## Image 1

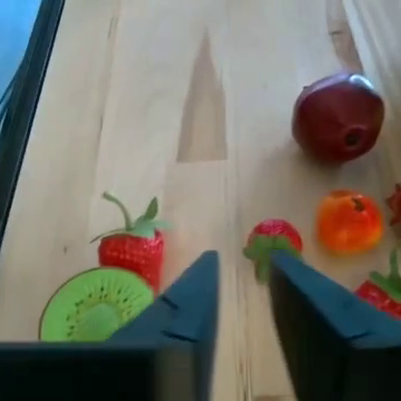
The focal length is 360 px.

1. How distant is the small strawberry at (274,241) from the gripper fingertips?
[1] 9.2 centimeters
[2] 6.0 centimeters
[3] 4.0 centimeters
[2] 6.0 centimeters
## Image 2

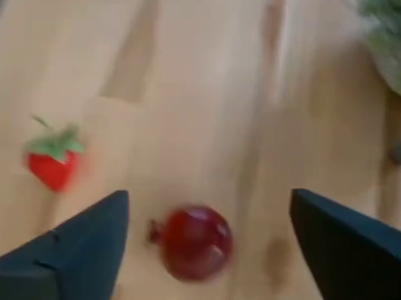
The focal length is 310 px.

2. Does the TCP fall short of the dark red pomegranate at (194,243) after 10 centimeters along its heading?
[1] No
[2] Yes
[1] No
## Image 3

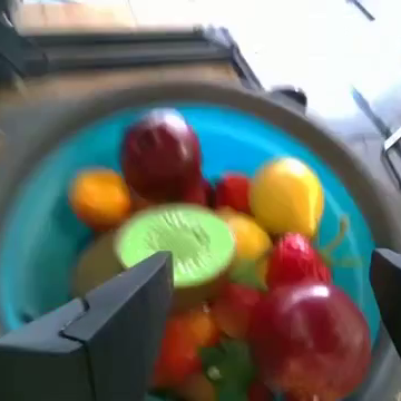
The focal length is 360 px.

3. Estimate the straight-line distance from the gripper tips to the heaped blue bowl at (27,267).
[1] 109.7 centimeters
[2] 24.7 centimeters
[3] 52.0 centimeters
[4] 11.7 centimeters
[4] 11.7 centimeters
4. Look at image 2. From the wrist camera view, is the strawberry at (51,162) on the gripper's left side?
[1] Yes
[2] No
[1] Yes
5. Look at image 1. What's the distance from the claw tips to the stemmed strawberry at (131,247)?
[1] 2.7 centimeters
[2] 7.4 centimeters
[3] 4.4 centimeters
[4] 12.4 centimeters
[2] 7.4 centimeters
